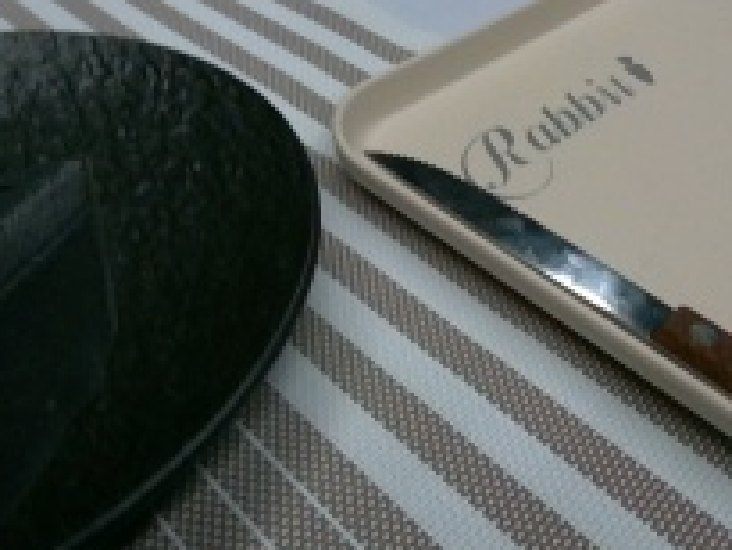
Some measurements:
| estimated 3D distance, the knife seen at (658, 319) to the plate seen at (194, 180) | 0.132 m |
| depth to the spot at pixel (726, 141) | 0.253 m |
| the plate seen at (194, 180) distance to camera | 0.225 m |
